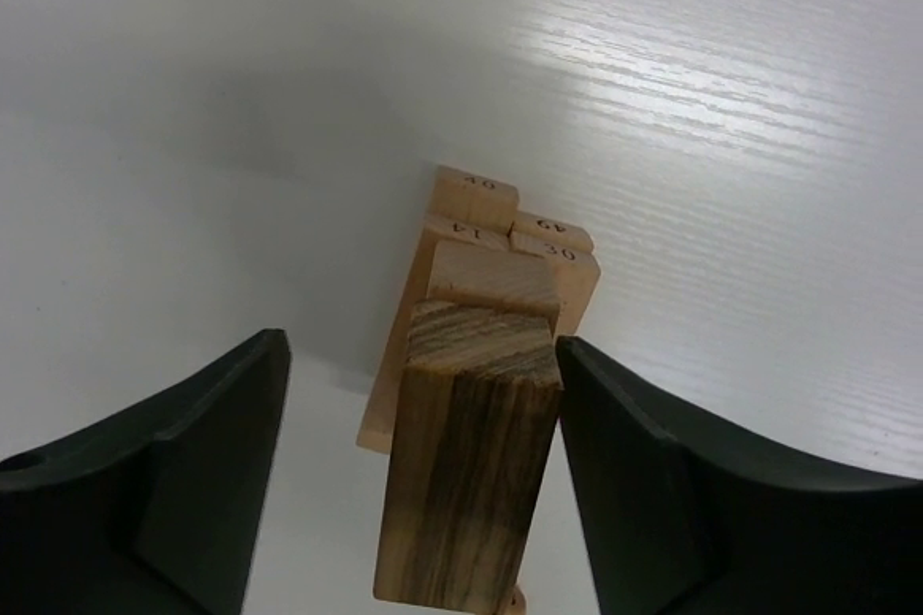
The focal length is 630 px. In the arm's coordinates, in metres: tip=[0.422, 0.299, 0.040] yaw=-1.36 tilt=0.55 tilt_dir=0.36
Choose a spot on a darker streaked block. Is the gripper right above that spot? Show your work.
Darker streaked block: at (471, 473)
Spot straight below the gripper: (415, 348)
Gap right in the image ~ 0.014 m
Gap up in the image ~ -0.008 m
Image right, in the arm's axes = (cos(yaw), sin(yaw)) = (cos(-1.36), sin(-1.36)) = (0.209, -0.978)
Image up, in the arm's axes = (-sin(yaw), cos(yaw)) = (0.978, 0.209)
Move = gap right * image right + gap up * image up = 0.014 * (0.209, -0.978) + (-0.008) * (0.978, 0.209) = (-0.005, -0.015) m
Target = tip + move = (0.422, 0.299) + (-0.005, -0.015) = (0.417, 0.284) m
Length of the move = sqrt((-0.005)**2 + (-0.015)**2) = 0.016 m
Lined up (within 0.02 m)? 0.016 < 0.02, so yes
